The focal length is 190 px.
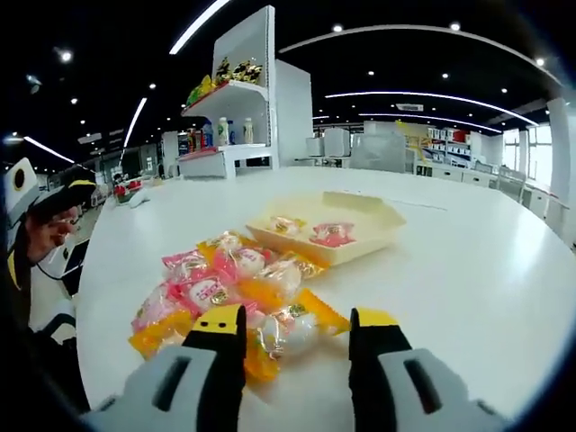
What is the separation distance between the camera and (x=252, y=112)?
105.1 cm

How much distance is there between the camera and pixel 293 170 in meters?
1.005

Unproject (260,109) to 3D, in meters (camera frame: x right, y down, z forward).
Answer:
(-0.220, -0.666, 1.022)

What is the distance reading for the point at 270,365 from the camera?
7.7cm

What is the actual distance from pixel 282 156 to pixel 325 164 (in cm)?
66.1

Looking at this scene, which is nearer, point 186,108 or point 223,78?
point 223,78

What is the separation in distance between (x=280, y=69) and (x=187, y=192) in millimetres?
2897

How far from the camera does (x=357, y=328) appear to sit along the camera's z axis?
7.7 cm

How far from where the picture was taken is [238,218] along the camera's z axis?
1.131ft

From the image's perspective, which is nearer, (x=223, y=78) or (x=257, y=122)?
(x=223, y=78)

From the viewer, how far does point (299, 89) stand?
287.4cm

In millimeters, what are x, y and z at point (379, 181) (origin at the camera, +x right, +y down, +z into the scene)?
(299, -131, 633)

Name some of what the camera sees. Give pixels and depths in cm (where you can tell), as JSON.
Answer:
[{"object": "bowl", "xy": [378, 220], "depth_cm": 26.2}, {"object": "person", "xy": [45, 238]}, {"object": "orange-and-white packet", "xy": [286, 331], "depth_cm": 9.4}]

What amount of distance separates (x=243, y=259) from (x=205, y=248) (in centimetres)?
6.2

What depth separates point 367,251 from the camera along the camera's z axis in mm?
182

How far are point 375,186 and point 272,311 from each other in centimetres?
52.8

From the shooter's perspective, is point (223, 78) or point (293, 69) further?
point (293, 69)

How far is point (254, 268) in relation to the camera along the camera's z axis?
0.159 meters
